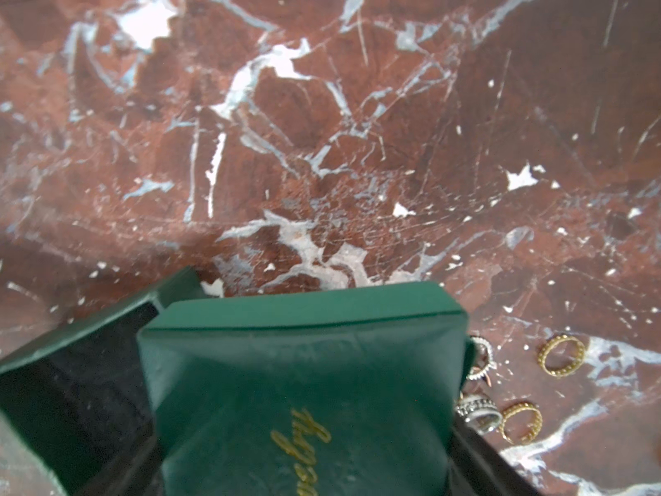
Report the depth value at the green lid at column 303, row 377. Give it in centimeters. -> 7.1 cm.
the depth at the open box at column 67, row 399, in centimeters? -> 11.4 cm.
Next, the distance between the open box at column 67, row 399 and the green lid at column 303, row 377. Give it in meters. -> 0.123 m.
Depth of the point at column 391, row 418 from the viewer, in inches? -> 2.9 in.
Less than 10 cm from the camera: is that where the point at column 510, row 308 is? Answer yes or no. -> No.
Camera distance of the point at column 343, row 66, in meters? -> 0.108 m.
